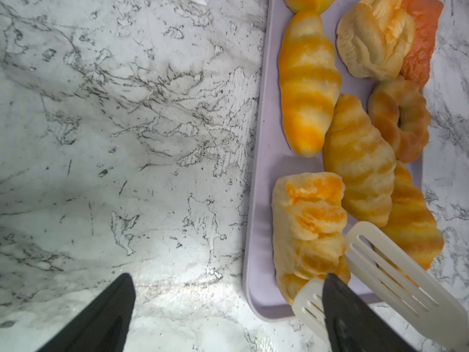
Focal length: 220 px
Before grasping the doughnut located at <404, 101>, what lateral and vertical alignment move is needed? Report lengths in inches. Round it.
Answer: right: 9, then up: 1
Looking down the gripper's axis, how far ahead of the tips is the lilac tray located at <276, 162>? Report lengths in inches. Round it. Leave out the unit.
Answer: 5
How far forward of the tool tip is the doughnut located at <404, 101>, along the tool axis? Report lengths in inches. Round it. Leave out the unit.
Answer: 9
Is 5 in more than the distance from the fingertips to the bread located at <359, 155>? Reply YES or NO.
Answer: NO
left/right distance from the fingertips to the lilac tray located at <276, 162>
Report lengths in inches. Round it.
Answer: right: 2
